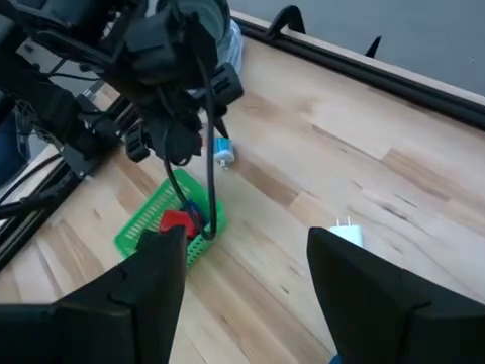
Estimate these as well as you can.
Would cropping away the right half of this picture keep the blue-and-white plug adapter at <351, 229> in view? No.
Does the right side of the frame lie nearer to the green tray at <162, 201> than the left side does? No.
